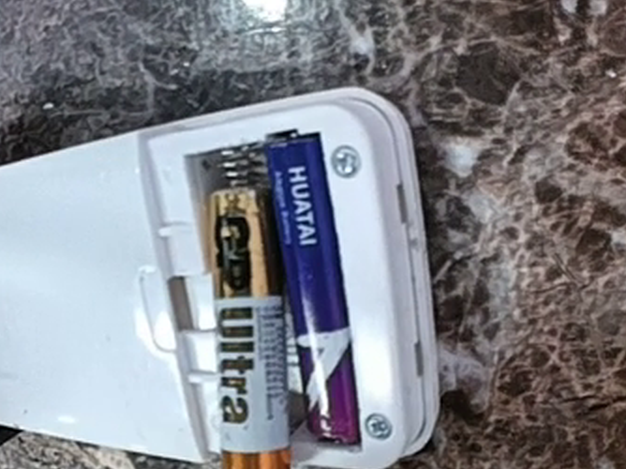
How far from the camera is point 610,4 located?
0.243 feet

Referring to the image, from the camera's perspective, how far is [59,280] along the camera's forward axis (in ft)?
0.34

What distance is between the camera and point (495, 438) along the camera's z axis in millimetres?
95

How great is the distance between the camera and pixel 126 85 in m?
0.11

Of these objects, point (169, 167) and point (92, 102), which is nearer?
point (169, 167)

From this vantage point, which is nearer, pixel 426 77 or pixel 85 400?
pixel 426 77

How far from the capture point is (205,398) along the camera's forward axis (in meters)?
0.10

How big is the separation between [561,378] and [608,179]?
29 millimetres

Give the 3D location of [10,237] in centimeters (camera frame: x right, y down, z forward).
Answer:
(-5.4, 0.0, 10.6)

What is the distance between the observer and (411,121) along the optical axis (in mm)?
89

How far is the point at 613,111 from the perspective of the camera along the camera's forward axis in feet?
0.25

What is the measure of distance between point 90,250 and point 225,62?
3.7 cm

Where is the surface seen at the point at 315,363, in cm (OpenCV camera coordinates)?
(0.1, 1.8, 8.7)

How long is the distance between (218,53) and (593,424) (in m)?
0.08

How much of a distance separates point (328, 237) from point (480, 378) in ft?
0.11

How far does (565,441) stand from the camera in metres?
0.09

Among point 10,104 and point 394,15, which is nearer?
point 394,15

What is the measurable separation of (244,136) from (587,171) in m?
0.05

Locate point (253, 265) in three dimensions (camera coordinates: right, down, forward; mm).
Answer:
(-8, 4, 87)

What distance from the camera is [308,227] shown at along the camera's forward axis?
0.276 ft

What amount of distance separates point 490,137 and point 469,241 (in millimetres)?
15
